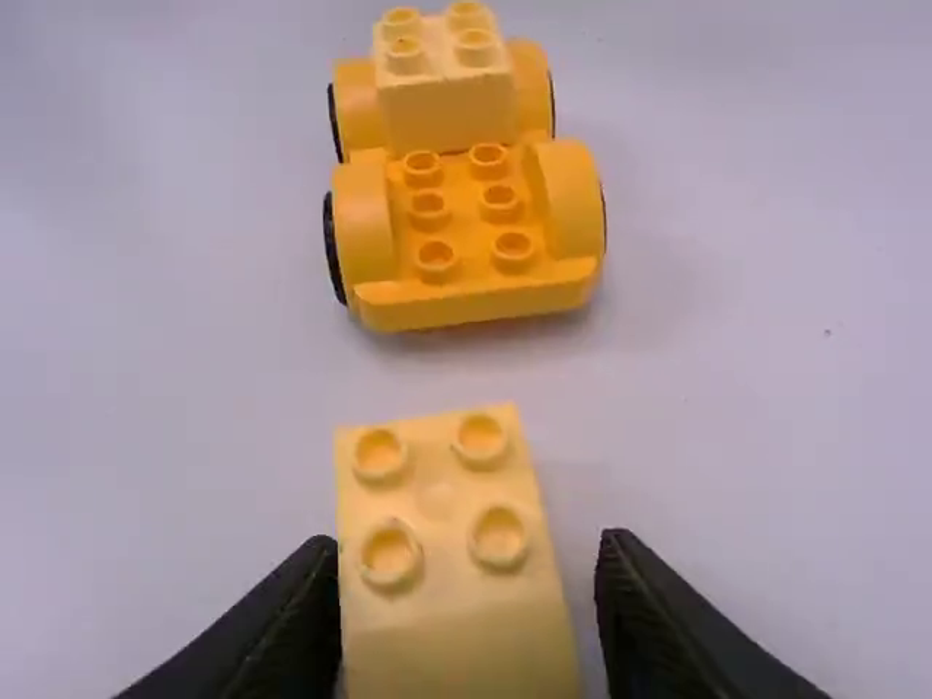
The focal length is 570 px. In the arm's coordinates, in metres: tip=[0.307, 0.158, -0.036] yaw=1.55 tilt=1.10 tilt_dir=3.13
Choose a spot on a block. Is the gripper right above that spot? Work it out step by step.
Block: at (455, 612)
Going straight down, the gripper lands at: (471, 565)
Error right in the image ≈ -0.002 m
Error up in the image ≈ -0.011 m
Image right, in the arm's axes = (cos(yaw), sin(yaw)) = (cos(1.55), sin(1.55)) = (0.021, 1.000)
Image up, in the arm's axes = (-sin(yaw), cos(yaw)) = (-1.000, 0.021)
Move = error right × image right + error up × image up = -0.002 × (0.021, 1.000) + (-0.011) × (-1.000, 0.021) = (0.011, -0.002) m
New position = tip + move = (0.307, 0.158) + (0.011, -0.002) = (0.318, 0.156) m
Length of the move = √(0.011² + (-0.002)²) = 0.011 m
Lined up (within 0.02 m)? 0.011 < 0.02, so yes
